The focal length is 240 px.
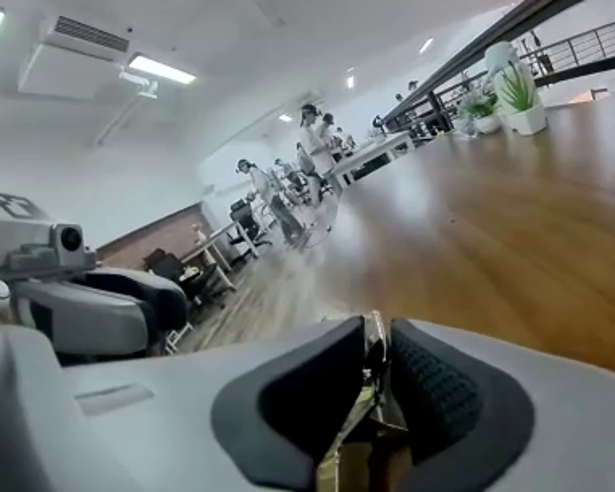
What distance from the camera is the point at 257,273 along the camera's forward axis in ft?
11.879

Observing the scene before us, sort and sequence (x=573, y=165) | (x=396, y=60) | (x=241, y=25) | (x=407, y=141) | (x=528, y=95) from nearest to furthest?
(x=573, y=165) < (x=528, y=95) < (x=407, y=141) < (x=241, y=25) < (x=396, y=60)

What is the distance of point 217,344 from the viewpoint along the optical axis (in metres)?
2.288

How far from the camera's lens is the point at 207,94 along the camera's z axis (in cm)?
382.4

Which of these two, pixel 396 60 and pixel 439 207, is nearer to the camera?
pixel 439 207

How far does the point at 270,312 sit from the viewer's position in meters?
2.245

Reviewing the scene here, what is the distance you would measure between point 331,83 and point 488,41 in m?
3.858

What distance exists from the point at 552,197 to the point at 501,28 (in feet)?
2.383

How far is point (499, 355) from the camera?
0.061m

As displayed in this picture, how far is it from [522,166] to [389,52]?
4.492m

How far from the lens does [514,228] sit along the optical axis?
15.5 cm

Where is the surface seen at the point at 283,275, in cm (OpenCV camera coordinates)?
(-28.2, 33.5, 293.2)

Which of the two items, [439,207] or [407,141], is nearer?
[439,207]

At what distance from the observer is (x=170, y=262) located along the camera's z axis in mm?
3436

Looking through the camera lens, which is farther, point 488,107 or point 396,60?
point 396,60

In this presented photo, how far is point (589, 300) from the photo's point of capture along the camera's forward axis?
7.3 cm

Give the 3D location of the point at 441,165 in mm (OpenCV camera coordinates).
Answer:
(276, -166, 437)

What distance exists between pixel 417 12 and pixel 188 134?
182.05 inches

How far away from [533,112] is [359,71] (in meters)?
4.276

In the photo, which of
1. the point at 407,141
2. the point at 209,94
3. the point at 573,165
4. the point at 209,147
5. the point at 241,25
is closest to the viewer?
the point at 573,165

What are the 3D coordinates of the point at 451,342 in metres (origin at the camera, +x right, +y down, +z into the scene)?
(0.048, 0.037, 0.076)

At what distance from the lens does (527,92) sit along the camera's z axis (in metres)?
0.255

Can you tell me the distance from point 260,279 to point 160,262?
143.2 cm
